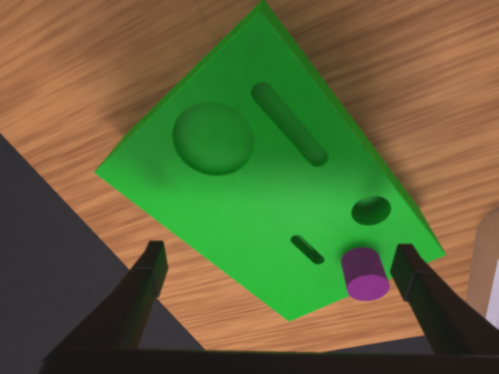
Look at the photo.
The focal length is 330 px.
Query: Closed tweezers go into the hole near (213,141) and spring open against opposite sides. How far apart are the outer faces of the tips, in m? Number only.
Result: 0.041
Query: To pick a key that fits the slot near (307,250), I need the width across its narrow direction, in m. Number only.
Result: 0.008
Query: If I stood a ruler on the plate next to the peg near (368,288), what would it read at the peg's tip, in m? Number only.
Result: 0.021
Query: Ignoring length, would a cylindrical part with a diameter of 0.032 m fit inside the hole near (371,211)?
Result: No
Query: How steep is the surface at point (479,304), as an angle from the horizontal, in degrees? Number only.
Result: 90
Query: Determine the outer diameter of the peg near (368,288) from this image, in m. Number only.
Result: 0.024
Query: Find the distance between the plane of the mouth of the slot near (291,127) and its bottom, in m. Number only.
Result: 0.004
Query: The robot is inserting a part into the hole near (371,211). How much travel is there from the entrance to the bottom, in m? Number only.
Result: 0.016
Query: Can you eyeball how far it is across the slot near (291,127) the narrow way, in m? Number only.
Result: 0.010
